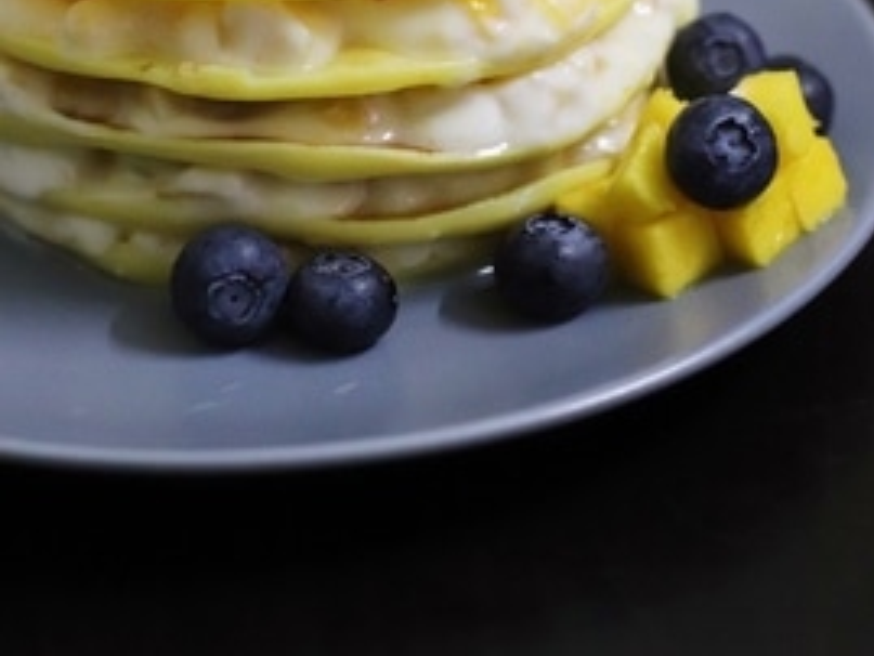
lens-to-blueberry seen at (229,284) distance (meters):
0.469
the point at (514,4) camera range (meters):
0.481
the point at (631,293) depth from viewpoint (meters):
0.483
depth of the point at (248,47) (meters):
0.473
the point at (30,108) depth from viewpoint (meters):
0.483
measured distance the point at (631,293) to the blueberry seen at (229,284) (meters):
0.051
